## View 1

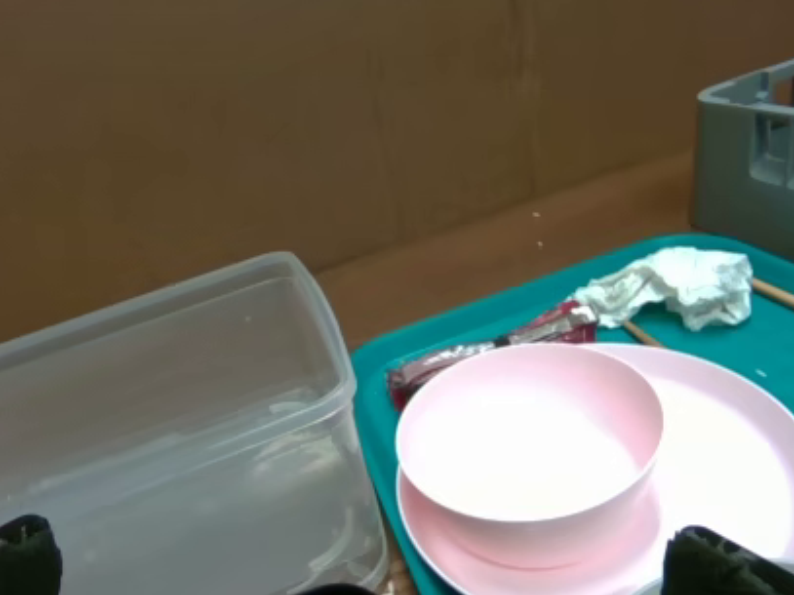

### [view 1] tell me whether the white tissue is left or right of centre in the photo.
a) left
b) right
b

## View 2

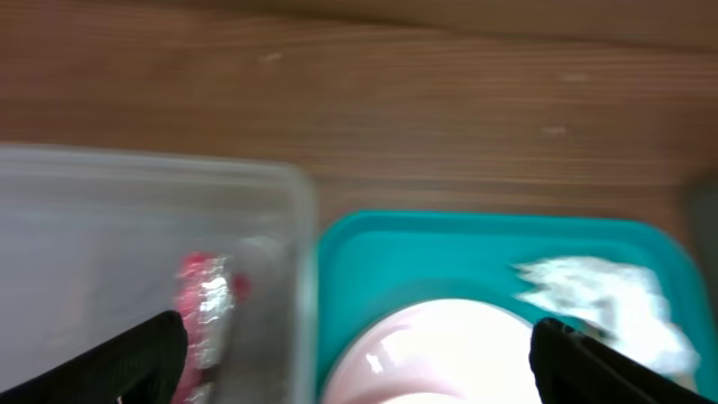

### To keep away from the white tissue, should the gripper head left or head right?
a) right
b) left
b

